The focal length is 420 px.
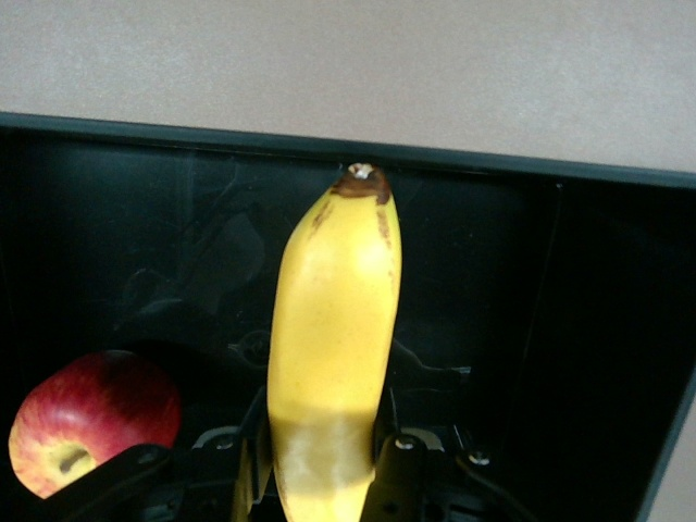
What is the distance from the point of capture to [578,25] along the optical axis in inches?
7.35

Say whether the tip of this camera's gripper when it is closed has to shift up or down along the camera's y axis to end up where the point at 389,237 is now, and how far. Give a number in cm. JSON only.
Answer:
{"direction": "up", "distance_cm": 7.1}

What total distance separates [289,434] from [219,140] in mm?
91

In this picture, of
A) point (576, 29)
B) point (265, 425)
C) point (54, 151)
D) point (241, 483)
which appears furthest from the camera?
point (54, 151)

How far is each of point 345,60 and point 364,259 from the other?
0.397 feet

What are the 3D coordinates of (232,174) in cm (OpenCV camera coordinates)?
(-6.1, -4.7, 21.5)

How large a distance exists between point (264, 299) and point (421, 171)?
108 mm

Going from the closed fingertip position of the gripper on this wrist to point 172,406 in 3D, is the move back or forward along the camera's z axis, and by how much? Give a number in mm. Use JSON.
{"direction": "forward", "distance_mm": 61}

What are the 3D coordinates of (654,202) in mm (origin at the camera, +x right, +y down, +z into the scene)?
(110, -23, 152)

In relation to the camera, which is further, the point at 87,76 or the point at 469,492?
the point at 87,76

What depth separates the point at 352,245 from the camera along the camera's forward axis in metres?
0.121

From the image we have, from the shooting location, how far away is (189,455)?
115mm

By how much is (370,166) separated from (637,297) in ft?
0.395

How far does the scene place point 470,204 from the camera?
0.213m

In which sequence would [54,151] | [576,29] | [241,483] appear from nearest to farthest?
[241,483], [576,29], [54,151]

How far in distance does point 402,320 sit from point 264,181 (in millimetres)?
105

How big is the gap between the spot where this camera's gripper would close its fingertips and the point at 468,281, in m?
0.109

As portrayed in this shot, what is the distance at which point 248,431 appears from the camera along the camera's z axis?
126 millimetres

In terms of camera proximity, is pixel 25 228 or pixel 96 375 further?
pixel 25 228

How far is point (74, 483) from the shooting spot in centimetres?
9.8

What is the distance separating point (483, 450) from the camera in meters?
0.110

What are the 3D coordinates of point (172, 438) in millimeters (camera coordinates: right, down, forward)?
(-94, 91, 220)

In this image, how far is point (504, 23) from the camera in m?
0.188

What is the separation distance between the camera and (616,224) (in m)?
0.177

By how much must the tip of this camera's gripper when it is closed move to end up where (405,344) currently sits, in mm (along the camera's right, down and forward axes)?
(41, -18, 74)

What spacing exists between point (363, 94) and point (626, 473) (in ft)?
0.645

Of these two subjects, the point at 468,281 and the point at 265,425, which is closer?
the point at 265,425
